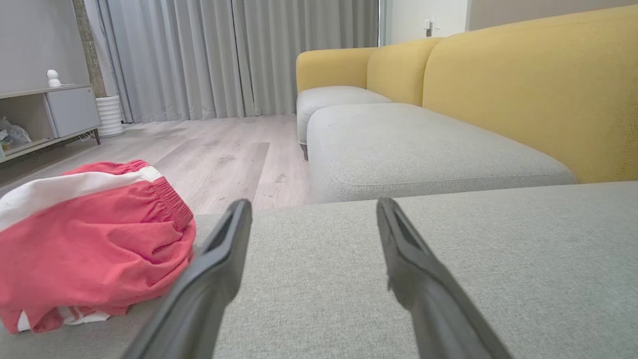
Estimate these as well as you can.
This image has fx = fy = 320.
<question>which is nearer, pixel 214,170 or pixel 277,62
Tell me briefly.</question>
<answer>Going with pixel 214,170.</answer>
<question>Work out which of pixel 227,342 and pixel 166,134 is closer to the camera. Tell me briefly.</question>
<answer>That's pixel 227,342.</answer>
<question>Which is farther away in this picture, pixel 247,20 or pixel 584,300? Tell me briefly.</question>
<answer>Pixel 247,20 is the farther one.</answer>
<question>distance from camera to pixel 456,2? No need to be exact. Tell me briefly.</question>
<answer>Roughly 1.9 m from the viewpoint.</answer>
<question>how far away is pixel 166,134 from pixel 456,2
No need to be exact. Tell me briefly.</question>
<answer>Looks like 2.5 m.</answer>
